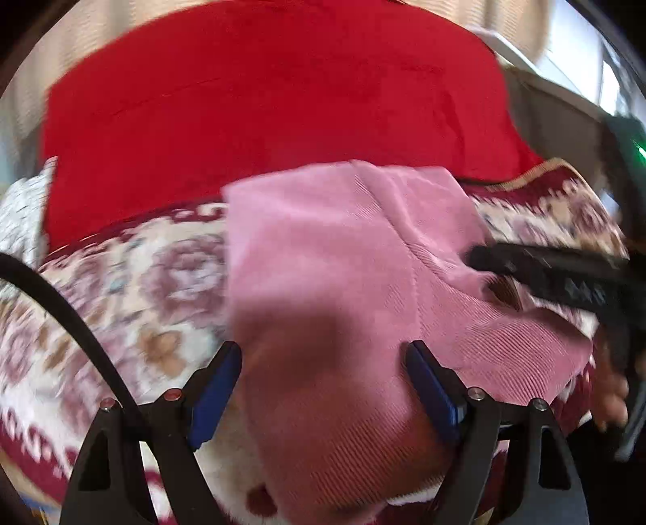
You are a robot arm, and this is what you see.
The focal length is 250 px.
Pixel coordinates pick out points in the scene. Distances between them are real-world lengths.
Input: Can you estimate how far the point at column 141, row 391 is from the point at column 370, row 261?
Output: 0.192 metres.
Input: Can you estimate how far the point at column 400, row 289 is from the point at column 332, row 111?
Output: 0.379 metres.
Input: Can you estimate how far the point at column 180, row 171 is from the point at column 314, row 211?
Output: 0.320 metres.
